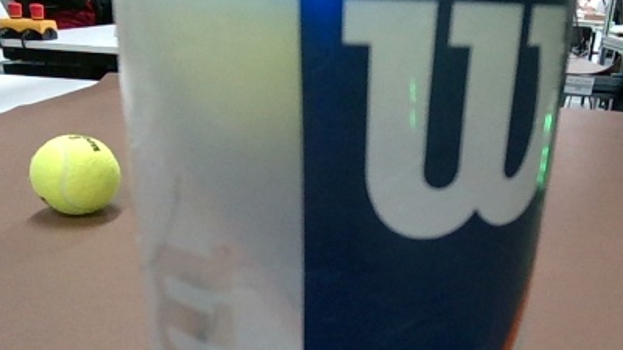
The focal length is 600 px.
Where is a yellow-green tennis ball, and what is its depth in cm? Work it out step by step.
Position in the image: (73, 171)
Endpoints: (74, 136), (74, 213)
Size in pixels = 213 - 136 = 77 px
Physical size ≈ 6.3 cm
Depth = focal length · physical size / size in pixels = 600 · 6.3 / 77 = 49.1 cm
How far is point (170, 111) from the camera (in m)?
0.08
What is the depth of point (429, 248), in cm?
7.9
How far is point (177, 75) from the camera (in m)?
0.07
